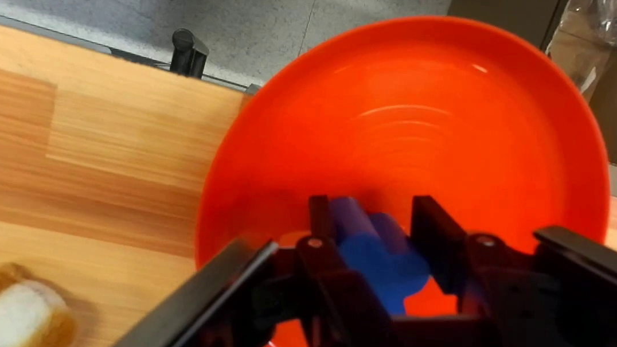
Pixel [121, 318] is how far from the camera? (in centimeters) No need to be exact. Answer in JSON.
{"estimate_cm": 19}
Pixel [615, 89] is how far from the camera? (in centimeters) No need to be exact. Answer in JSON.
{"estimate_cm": 76}
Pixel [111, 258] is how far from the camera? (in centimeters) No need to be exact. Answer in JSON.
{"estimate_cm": 18}
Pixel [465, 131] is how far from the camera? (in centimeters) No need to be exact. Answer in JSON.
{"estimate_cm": 19}
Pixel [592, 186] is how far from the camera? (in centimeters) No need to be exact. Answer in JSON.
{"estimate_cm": 18}
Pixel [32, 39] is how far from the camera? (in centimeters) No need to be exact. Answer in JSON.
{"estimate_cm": 16}
